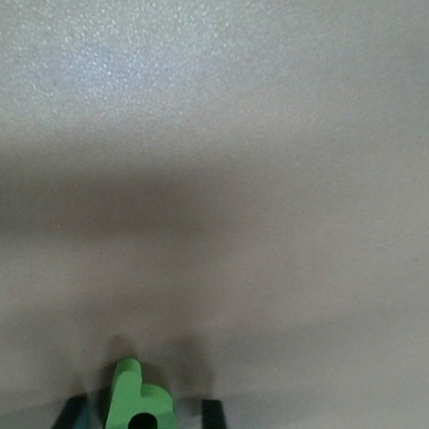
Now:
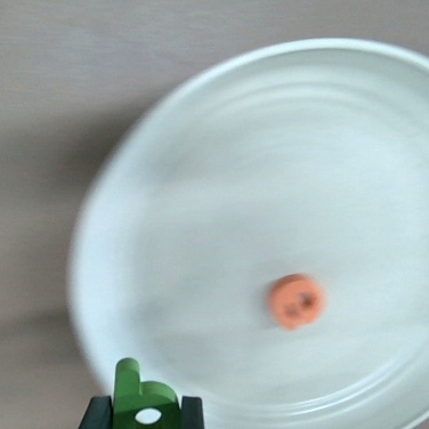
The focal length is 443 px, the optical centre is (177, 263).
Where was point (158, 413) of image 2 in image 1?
moved
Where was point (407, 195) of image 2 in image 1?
out of view
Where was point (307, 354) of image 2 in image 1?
out of view
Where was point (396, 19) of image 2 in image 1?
out of view
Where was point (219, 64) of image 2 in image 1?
out of view
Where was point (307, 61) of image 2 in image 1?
out of view
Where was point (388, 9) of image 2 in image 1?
out of view
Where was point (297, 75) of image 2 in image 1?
out of view
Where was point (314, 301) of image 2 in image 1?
out of view
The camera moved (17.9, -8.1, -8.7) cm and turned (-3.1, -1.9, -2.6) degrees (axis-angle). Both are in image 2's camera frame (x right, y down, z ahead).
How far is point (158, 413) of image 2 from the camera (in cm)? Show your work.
Match in image 1: it moved, so can't triangulate
Depth by eye ≈ 15.1 cm
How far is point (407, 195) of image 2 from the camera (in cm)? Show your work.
Match in image 1: out of view, so can't triangulate
Depth by eye ≈ 20.1 cm
